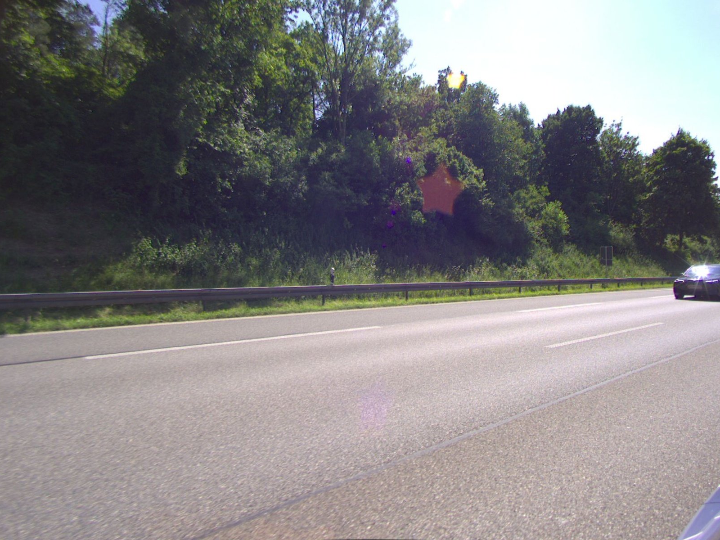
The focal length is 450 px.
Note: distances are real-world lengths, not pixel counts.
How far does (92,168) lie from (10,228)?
3616 mm

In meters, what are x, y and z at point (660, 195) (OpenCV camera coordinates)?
(32.97, -7.90, 47.77)

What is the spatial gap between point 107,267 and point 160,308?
2449 mm

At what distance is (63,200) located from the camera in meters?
17.0

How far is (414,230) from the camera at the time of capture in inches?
1103

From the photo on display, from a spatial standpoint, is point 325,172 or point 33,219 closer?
point 33,219

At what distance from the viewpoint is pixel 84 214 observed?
665 inches

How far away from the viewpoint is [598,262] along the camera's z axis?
35.8m

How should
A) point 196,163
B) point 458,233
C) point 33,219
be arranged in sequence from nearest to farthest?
point 33,219
point 196,163
point 458,233

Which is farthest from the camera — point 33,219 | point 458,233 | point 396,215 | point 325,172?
point 458,233

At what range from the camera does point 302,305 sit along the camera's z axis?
14.3 m

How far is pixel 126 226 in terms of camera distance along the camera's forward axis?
16.9m

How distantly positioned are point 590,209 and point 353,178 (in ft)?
110

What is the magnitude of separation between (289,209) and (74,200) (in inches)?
347

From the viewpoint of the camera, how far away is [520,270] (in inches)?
1126

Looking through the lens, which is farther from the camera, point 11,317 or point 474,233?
point 474,233

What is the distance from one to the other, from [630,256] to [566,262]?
38.8 ft

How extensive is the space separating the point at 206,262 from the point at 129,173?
5.20 metres

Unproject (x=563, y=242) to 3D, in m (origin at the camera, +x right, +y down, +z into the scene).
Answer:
(16.92, -2.19, 36.67)

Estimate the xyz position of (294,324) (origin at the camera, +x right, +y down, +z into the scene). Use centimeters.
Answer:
(-159, 128, 1096)

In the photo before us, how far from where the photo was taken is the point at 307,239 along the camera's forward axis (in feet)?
69.7

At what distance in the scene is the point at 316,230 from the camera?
2280cm

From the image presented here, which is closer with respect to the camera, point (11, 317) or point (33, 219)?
point (11, 317)
